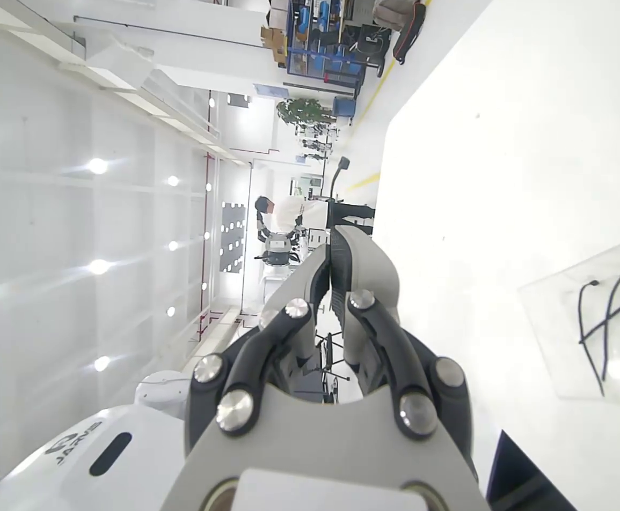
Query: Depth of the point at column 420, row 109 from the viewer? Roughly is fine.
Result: About 0.6 m.
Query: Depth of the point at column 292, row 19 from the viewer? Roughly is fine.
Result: About 3.7 m.
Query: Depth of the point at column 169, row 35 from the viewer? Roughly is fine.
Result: About 4.1 m.
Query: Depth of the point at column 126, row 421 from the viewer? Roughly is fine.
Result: About 0.5 m.
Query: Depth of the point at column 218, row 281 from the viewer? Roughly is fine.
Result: About 7.4 m.
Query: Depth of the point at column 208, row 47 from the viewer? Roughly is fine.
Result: About 4.2 m.
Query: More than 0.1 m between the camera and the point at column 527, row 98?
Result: Yes.
